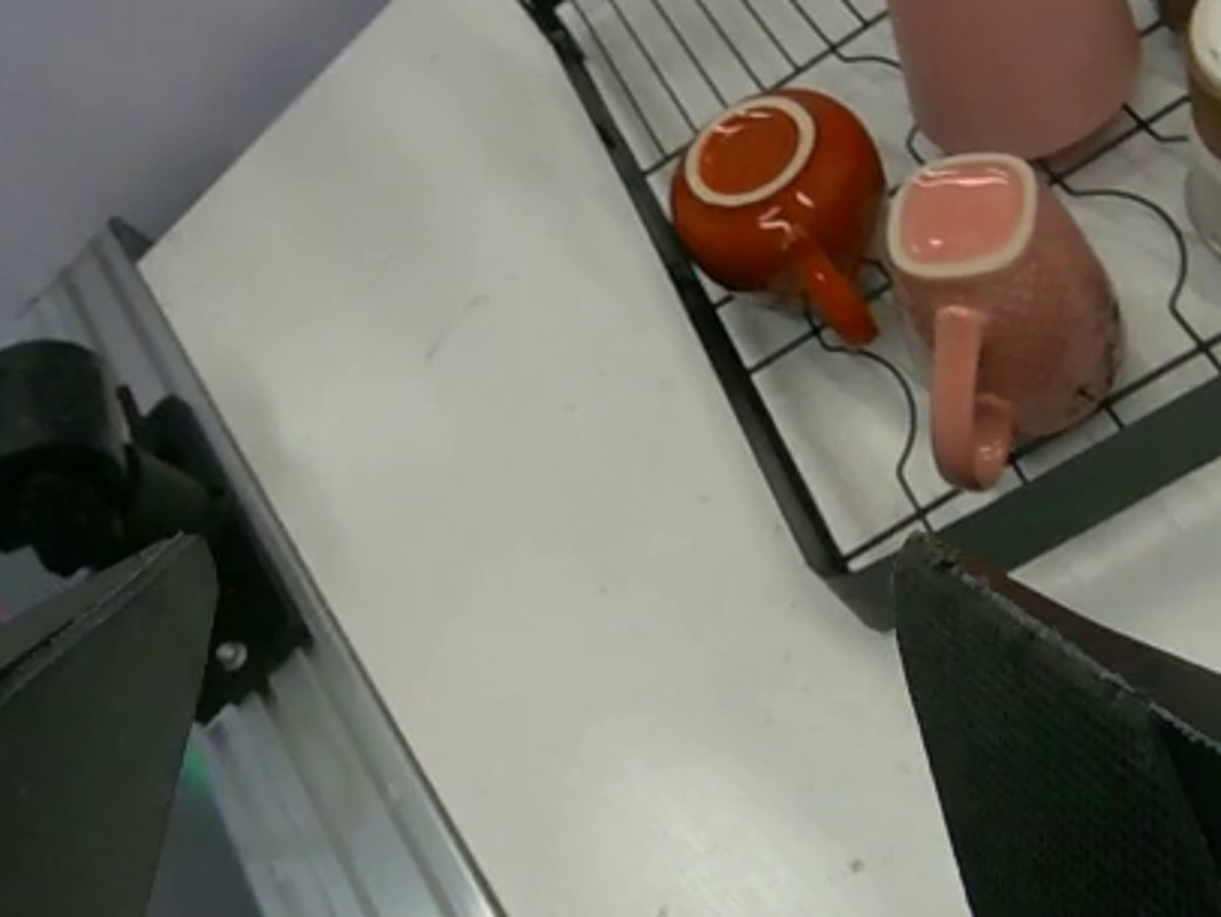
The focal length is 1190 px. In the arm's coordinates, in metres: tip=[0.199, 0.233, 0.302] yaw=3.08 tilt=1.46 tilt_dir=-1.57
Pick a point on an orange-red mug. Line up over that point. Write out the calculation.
Orange-red mug: at (783, 181)
Spot straight below the gripper: (1024, 887)
Gap right in the image ~ -0.019 m
Gap up in the image ~ 0.226 m
Image right, in the arm's axes = (cos(yaw), sin(yaw)) = (cos(3.08), sin(3.08)) = (-0.998, 0.062)
Image up, in the arm's axes = (-sin(yaw), cos(yaw)) = (-0.062, -0.998)
Move = gap right * image right + gap up * image up = -0.019 * (-0.998, 0.062) + 0.226 * (-0.062, -0.998) = (0.005, -0.227) m
Target = tip + move = (0.199, 0.233) + (0.005, -0.227) = (0.204, 0.006) m
Length of the move = sqrt(0.005**2 + (-0.227)**2) = 0.227 m
Lined up before moving (within 0.02 m)? 0.227 >= 0.02, so no
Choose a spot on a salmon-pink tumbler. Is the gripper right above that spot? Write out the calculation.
Salmon-pink tumbler: at (1018, 43)
Spot straight below the gripper: (1024, 887)
Gap right in the image ~ 0.069 m
Gap up in the image ~ 0.252 m
Image right, in the arm's axes = (cos(yaw), sin(yaw)) = (cos(3.08), sin(3.08)) = (-0.998, 0.062)
Image up, in the arm's axes = (-sin(yaw), cos(yaw)) = (-0.062, -0.998)
Move = gap right * image right + gap up * image up = 0.069 * (-0.998, 0.062) + 0.252 * (-0.062, -0.998) = (-0.084, -0.247) m
Target = tip + move = (0.199, 0.233) + (-0.084, -0.247) = (0.115, -0.014) m
Length of the move = sqrt((-0.084)**2 + (-0.247)**2) = 0.261 m
Lined up (within 0.02 m)? 0.261 >= 0.02, so no
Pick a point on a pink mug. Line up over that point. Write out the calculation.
Pink mug: at (1002, 287)
Spot straight below the gripper: (1024, 887)
Gap right in the image ~ 0.045 m
Gap up in the image ~ 0.142 m
Image right, in the arm's axes = (cos(yaw), sin(yaw)) = (cos(3.08), sin(3.08)) = (-0.998, 0.062)
Image up, in the arm's axes = (-sin(yaw), cos(yaw)) = (-0.062, -0.998)
Move = gap right * image right + gap up * image up = 0.045 * (-0.998, 0.062) + 0.142 * (-0.062, -0.998) = (-0.054, -0.139) m
Target = tip + move = (0.199, 0.233) + (-0.054, -0.139) = (0.145, 0.094) m
Length of the move = sqrt((-0.054)**2 + (-0.139)**2) = 0.149 m
Lined up before moving (within 0.02 m)? 0.149 >= 0.02, so no
